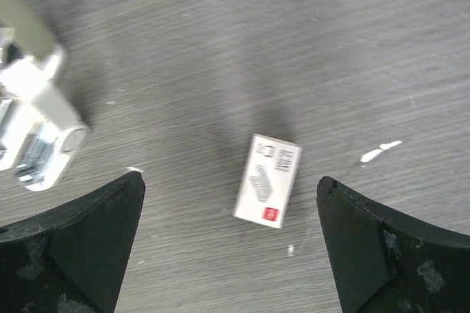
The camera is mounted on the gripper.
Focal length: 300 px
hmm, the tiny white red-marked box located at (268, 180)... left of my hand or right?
My answer: right.

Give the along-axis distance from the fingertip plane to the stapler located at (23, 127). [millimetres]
65 mm forward.

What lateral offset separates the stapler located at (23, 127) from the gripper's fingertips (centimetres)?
Looks like 14.9 cm to the left.

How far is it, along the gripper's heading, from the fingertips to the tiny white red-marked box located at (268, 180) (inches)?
0.8 in from the fingertips.

